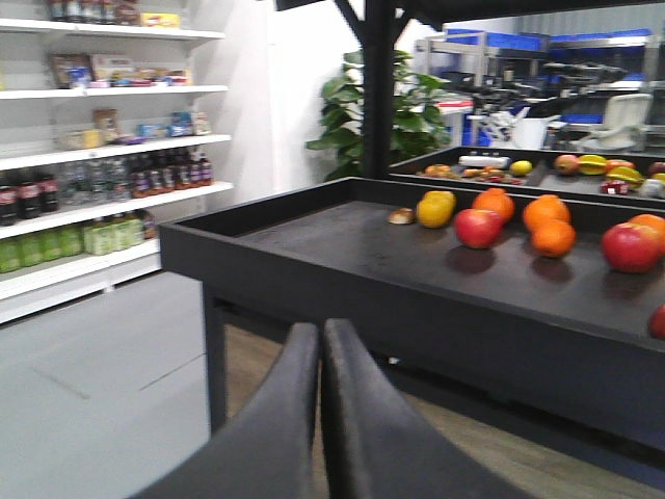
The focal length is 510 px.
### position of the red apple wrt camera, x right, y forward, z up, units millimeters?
(337, 1085, 5)

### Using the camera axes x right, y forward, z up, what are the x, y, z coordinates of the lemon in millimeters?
(756, 1889, 226)

